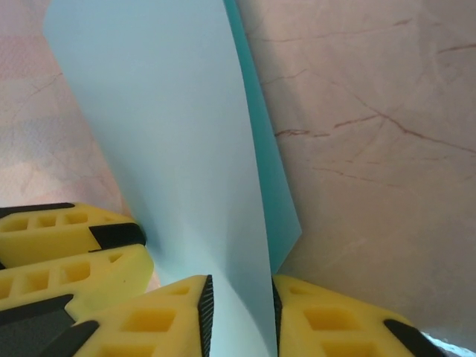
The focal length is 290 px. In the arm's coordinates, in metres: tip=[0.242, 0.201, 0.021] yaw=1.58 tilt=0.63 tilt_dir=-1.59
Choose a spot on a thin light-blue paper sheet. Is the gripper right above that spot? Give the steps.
Thin light-blue paper sheet: pixel (151, 66)
Going straight down, the gripper lands at: (260, 267)
Error right in the image ≈ -0.045 m
Error up in the image ≈ 0.064 m
Image right, in the arm's axes = (cos(yaw), sin(yaw)) = (cos(1.58), sin(1.58)) = (-0.009, 1.000)
Image up, in the arm's axes = (-sin(yaw), cos(yaw)) = (-1.000, -0.009)
Move = error right · image right + error up · image up = -0.045 · (-0.009, 1.000) + 0.064 · (-1.000, -0.009) = (-0.064, -0.046) m
New position = tip + move = (0.242, 0.201) + (-0.064, -0.046) = (0.178, 0.155) m
Length of the move = √((-0.064)² + (-0.046)²) = 0.079 m
Lined up (within 0.02 m)? 0.079 ≥ 0.02, so no
